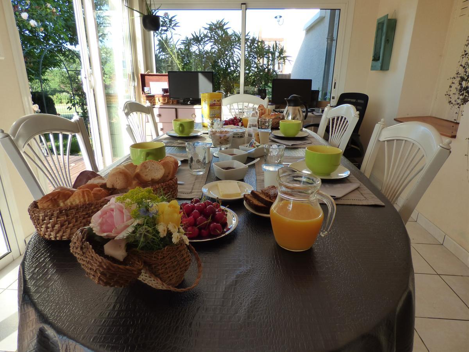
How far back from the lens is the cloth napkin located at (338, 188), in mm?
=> 1114
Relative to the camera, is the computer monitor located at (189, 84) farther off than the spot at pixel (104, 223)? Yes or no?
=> yes
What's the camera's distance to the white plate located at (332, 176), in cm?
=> 119.5
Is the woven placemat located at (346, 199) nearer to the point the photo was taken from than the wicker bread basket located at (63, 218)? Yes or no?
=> no
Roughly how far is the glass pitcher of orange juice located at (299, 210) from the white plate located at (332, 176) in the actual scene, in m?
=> 0.447
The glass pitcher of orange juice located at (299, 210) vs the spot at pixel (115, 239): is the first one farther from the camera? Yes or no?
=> yes
